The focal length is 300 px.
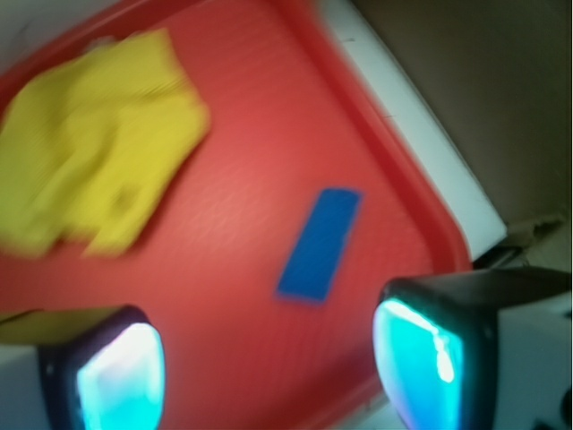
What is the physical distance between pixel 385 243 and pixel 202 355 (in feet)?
0.485

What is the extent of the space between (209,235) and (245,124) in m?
0.086

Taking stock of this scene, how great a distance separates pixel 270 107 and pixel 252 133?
25mm

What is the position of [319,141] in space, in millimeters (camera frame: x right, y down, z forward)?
(35, -58, 218)

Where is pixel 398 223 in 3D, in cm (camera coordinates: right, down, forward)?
(9.1, 0.3, 21.1)

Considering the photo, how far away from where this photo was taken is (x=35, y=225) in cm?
20.3

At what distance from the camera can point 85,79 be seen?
0.222 meters

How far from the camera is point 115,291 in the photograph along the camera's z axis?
20.1 cm

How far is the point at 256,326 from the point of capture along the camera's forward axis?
0.199 m

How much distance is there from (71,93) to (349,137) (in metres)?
0.220

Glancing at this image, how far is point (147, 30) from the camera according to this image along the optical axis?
0.240 metres

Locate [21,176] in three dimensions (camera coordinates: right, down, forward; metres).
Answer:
(-0.187, -0.032, 0.205)

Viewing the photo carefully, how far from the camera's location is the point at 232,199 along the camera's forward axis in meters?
0.210

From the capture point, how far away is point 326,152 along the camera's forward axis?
0.713 feet

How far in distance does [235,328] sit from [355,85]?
19.0cm

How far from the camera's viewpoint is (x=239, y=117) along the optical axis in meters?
0.218

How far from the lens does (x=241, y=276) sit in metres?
0.204

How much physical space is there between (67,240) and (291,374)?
0.600 feet
